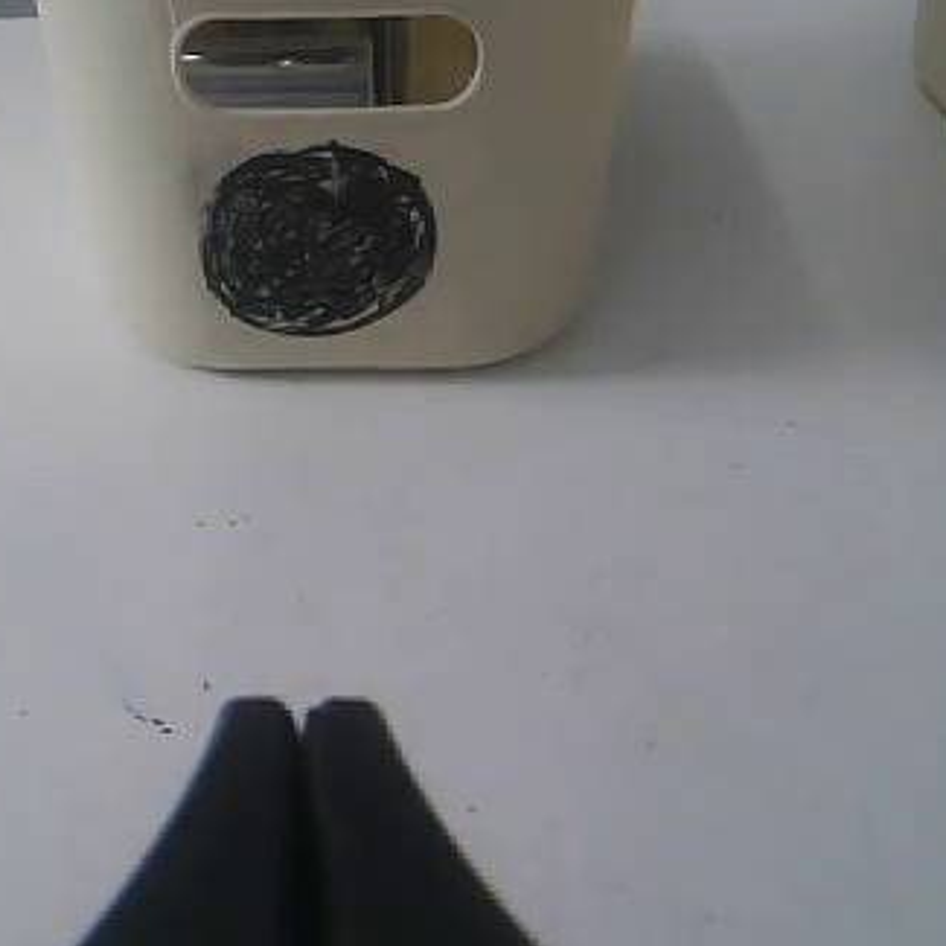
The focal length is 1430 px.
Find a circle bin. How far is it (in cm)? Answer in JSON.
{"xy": [359, 222], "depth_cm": 40.3}
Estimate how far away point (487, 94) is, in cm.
37.7
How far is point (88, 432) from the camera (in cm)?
42.4
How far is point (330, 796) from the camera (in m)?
0.10
